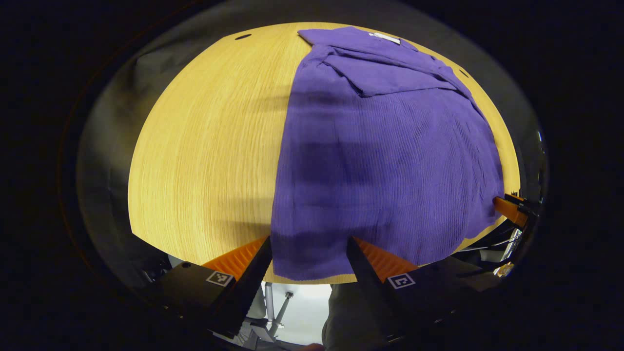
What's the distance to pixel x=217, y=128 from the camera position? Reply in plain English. From the lens, pixel x=217, y=128 is about 162 millimetres away.
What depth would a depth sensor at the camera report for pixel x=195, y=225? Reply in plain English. Measured from the camera, pixel x=195, y=225 is 140 millimetres away.
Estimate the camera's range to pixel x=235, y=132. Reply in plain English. The camera is separated from pixel x=235, y=132 by 160 millimetres.
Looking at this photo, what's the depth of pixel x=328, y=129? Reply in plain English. Pixel x=328, y=129 lies at roughly 160 millimetres from the camera.
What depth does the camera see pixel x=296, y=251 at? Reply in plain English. The camera's distance to pixel x=296, y=251 comes out to 136 millimetres.
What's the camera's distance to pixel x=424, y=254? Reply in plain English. The depth of pixel x=424, y=254 is 125 millimetres.
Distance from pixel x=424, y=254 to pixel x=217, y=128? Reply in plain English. The direct distance between pixel x=217, y=128 and pixel x=424, y=254 works out to 307 millimetres.
